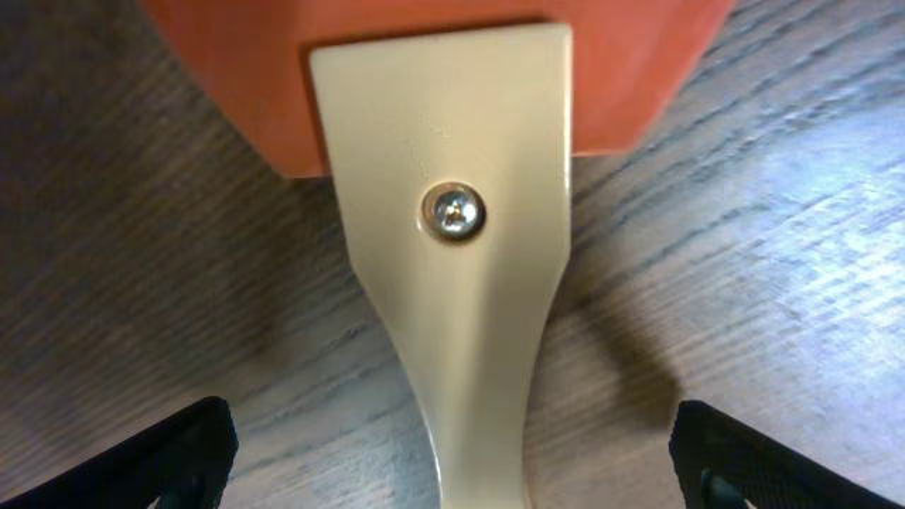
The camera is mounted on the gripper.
What left-right and up-down translation of the end effector aligns it with the metal screw near (454, 212), leaving depth alone?
Answer: 0.1 cm to the right, then 4.8 cm up
